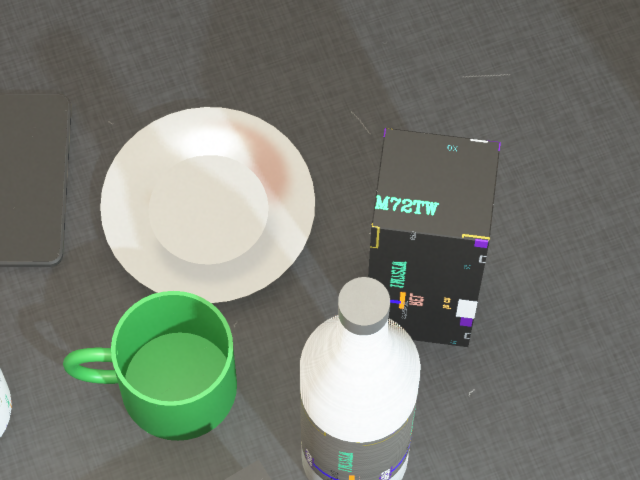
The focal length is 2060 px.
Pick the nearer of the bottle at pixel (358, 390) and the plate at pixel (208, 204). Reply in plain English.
Between the bottle at pixel (358, 390) and the plate at pixel (208, 204), the one more in the foreground is the bottle.
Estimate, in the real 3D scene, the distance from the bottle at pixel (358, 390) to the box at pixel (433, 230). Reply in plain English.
The Euclidean distance from the bottle at pixel (358, 390) to the box at pixel (433, 230) measures 13 centimeters.
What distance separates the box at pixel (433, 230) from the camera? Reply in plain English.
As far as I can tell, the box at pixel (433, 230) is 132 centimeters from the camera.
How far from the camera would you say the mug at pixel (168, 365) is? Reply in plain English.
The distance from the camera to the mug at pixel (168, 365) is 149 centimeters.
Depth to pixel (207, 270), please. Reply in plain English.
Pixel (207, 270) sits 152 centimeters from the camera.
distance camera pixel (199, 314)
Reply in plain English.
The distance between the lens and pixel (199, 314) is 146 centimeters.
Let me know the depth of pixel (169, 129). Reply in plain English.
The distance between the lens and pixel (169, 129) is 155 centimeters.
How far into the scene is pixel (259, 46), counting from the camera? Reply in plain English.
The picture puts pixel (259, 46) at a depth of 160 centimeters.
